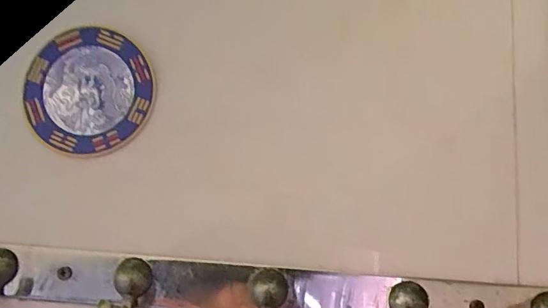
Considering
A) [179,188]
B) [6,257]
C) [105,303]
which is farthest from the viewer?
[179,188]

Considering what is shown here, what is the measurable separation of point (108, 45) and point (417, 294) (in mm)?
225

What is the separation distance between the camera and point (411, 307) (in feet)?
0.846

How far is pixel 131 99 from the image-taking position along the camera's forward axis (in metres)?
0.293

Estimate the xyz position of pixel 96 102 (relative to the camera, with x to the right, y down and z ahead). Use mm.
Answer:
(-104, -30, 294)

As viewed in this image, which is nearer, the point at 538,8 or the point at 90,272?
the point at 538,8

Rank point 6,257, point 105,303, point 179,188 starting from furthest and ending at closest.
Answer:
point 179,188
point 6,257
point 105,303

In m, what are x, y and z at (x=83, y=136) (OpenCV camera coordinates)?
(-0.109, -0.010, 0.287)

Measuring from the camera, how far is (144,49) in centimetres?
29.7

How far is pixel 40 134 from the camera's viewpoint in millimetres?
291

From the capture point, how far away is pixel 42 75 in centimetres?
29.8

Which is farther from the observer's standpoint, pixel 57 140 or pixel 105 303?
pixel 57 140

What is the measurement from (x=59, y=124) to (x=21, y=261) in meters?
0.080

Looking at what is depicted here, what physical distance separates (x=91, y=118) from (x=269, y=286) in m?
0.141

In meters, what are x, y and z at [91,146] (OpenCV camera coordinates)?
(-0.106, -0.005, 0.290)

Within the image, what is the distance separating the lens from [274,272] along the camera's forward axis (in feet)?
0.867

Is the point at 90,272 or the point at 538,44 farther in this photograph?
the point at 90,272

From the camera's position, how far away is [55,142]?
28.6cm

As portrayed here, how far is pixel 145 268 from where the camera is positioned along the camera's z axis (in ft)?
0.890

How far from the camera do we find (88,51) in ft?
0.970

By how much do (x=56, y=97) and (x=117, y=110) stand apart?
3.8cm

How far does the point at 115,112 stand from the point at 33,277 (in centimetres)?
11.3

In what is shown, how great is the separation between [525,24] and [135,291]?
0.897 ft
